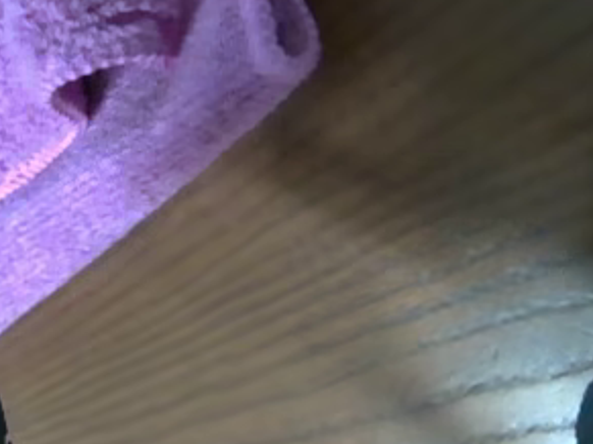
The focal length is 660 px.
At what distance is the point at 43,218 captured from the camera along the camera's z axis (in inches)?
6.07

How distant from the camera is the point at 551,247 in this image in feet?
0.331

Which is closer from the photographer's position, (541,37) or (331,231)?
(541,37)

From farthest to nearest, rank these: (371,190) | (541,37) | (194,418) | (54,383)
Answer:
(54,383) > (194,418) > (371,190) > (541,37)

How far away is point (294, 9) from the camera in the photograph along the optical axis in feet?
0.362

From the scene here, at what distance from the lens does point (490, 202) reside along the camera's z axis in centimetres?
10.5

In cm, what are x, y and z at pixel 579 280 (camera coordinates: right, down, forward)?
(4.2, 0.9, 9.9)

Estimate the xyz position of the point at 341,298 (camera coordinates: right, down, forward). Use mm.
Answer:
(8, 14, 126)

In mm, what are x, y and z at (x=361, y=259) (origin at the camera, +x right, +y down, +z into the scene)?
(12, 7, 121)

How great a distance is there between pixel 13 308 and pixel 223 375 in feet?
0.220

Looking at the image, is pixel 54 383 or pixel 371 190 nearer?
pixel 371 190

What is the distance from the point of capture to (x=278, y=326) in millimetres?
136

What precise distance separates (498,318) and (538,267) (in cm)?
1.1

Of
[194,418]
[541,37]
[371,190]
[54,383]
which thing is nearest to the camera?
[541,37]

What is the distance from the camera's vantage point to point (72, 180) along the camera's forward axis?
0.475 feet

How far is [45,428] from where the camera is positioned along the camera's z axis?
7.81 inches

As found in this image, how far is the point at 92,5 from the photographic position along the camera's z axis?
0.112 m

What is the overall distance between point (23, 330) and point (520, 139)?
0.157m

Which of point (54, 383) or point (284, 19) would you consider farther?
point (54, 383)

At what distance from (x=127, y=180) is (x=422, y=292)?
0.211 feet

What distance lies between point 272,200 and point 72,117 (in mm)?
45

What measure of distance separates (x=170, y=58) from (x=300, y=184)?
0.111ft

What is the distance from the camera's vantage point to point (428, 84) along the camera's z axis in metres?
0.107
